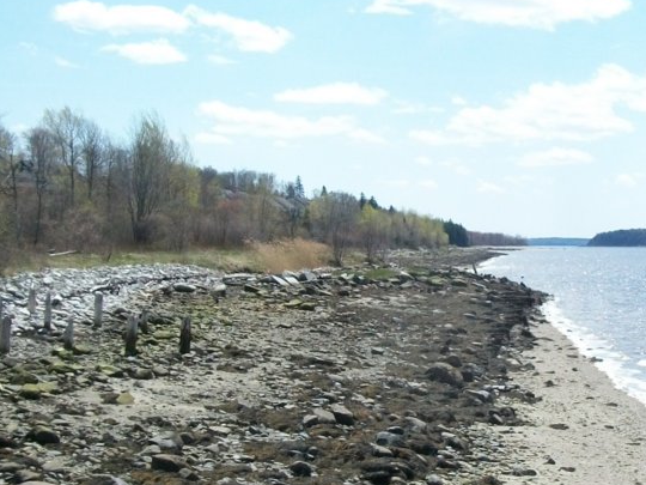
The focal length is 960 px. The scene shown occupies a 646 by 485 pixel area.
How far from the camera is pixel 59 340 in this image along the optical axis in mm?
21616

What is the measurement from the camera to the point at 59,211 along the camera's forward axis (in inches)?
2357

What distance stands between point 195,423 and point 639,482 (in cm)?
722

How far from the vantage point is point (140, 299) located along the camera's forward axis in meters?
31.1

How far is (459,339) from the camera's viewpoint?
32547mm

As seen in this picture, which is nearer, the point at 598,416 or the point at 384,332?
the point at 598,416

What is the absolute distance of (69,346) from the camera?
20724mm

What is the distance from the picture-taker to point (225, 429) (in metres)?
15.2

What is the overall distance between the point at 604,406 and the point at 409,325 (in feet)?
45.5

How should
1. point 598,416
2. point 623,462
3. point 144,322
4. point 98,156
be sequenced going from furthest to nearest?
point 98,156 → point 144,322 → point 598,416 → point 623,462

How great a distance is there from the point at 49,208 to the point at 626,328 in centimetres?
3472

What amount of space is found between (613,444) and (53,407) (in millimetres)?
10091

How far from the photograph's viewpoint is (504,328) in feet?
125

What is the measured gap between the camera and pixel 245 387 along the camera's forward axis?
19.0 metres

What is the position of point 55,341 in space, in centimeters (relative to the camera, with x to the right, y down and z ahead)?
(-570, 216, 2138)

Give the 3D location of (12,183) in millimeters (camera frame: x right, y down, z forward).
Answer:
(-18856, -3510, 61762)

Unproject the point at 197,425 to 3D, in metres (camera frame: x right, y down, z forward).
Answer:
(-1.94, 2.87, 15.22)

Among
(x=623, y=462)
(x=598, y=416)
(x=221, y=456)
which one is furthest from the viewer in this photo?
(x=598, y=416)

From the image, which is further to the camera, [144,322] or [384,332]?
[384,332]

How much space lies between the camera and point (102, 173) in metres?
74.1

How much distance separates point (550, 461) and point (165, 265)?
34049 millimetres

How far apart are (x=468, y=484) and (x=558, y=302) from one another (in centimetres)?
5291
